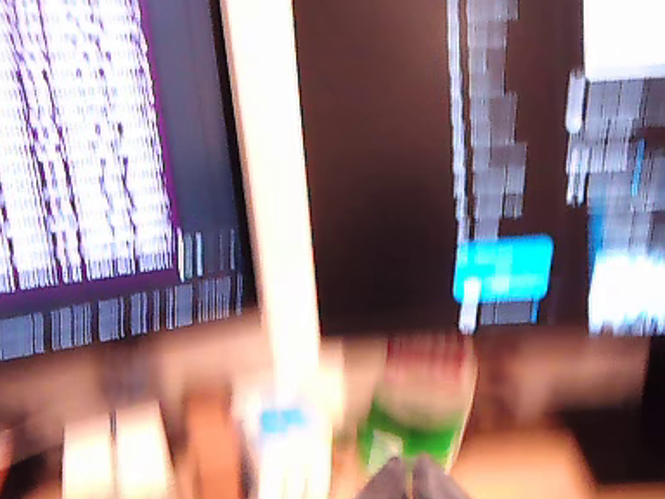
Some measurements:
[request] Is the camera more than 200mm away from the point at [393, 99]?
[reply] Yes.
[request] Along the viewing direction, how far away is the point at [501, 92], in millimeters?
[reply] 519mm.
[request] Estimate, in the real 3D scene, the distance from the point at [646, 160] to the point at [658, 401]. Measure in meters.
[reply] 0.234m.
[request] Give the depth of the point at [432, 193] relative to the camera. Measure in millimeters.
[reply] 529mm.
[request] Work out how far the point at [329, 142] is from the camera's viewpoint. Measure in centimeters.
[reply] 53.0cm.
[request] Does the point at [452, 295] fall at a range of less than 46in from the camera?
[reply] Yes.
